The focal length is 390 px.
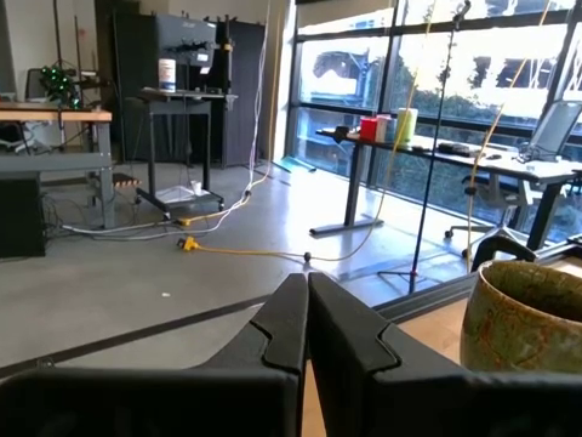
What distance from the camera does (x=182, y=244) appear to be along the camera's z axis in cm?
247.8

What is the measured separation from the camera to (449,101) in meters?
3.356

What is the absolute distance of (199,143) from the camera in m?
3.122

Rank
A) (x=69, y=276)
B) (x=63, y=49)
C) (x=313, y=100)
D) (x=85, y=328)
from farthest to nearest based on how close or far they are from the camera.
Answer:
(x=313, y=100), (x=63, y=49), (x=69, y=276), (x=85, y=328)

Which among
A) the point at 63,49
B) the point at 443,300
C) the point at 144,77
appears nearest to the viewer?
the point at 443,300

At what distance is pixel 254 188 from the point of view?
12.438 ft

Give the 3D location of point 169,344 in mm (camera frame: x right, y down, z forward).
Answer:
(-500, 514, 1567)

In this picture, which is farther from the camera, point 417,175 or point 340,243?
point 417,175

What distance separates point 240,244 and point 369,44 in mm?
2486

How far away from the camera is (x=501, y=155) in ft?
7.231

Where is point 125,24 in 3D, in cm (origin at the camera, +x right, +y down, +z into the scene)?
(-122.7, -143.3, 281.8)

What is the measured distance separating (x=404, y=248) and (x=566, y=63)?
5.214 ft

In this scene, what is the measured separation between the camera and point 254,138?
14.321 feet

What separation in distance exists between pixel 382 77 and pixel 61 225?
3.049 m

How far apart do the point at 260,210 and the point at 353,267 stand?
112.5 centimetres

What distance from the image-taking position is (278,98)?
4.467 m

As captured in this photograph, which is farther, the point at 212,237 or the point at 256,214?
the point at 256,214

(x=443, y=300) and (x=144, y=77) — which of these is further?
(x=144, y=77)

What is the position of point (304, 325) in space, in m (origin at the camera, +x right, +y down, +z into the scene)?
(0.003, 0.021, 0.075)

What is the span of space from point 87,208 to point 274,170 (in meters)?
2.157

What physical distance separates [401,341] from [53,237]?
2.891 meters

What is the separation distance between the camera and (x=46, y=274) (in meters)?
2.029

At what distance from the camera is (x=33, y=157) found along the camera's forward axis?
89.11 inches
